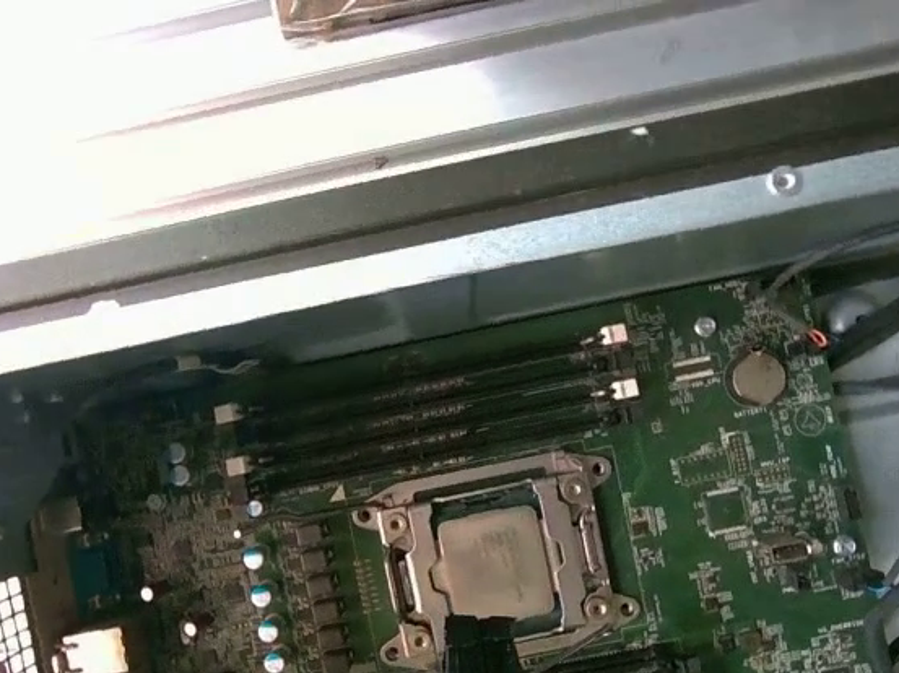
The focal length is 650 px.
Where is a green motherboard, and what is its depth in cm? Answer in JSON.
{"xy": [298, 519], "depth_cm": 25.4}
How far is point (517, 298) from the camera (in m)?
0.210
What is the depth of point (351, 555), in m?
0.255
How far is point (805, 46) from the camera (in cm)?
27.5
